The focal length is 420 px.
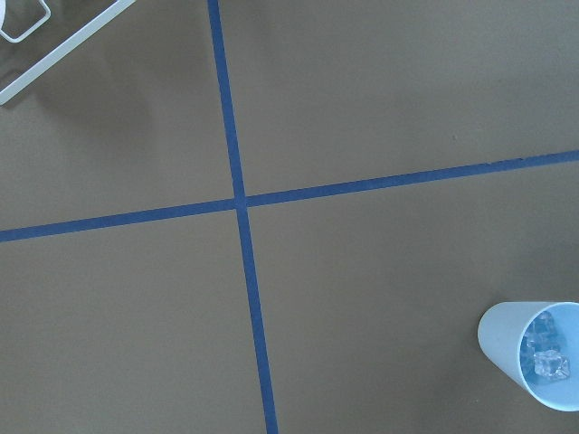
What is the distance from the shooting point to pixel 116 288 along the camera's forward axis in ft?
1.221

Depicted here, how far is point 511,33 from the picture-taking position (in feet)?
1.313

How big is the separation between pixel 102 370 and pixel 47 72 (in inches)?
10.71

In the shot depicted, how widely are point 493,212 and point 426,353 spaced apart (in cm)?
14.3

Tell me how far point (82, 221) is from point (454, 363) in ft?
1.171

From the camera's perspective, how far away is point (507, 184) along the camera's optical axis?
39.1 centimetres

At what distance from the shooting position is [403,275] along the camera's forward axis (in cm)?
38.3

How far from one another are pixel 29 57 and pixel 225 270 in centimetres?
26.3

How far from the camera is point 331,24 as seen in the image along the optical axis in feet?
1.294

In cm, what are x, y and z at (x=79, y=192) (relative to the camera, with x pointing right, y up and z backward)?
(-18.8, 2.4, -37.6)

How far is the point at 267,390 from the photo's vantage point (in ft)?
1.221

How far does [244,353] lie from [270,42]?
0.285 metres

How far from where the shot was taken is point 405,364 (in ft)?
1.241

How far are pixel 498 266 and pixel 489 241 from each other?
2.3 centimetres

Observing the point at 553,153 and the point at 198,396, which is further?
the point at 553,153

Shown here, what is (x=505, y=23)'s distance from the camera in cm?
40.1

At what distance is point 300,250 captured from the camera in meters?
0.381

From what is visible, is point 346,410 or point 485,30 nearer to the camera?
point 346,410

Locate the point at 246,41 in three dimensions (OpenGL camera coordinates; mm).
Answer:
(-40, 166, -390)

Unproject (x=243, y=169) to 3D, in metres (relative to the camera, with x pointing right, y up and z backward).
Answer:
(-0.042, 0.046, -0.383)
